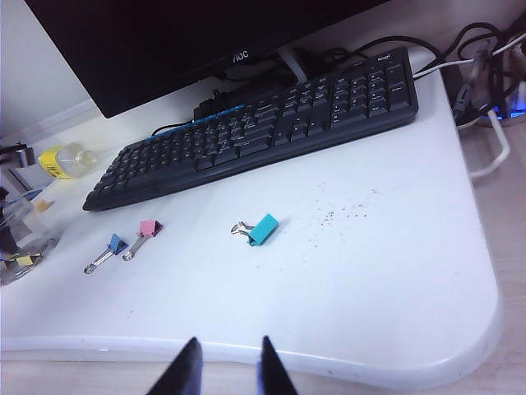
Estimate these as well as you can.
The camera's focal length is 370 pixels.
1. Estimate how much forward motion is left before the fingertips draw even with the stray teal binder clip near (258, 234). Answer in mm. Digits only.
173
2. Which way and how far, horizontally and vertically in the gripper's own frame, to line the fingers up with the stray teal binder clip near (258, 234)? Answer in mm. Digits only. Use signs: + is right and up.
-2, -98
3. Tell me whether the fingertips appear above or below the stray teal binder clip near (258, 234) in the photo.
below
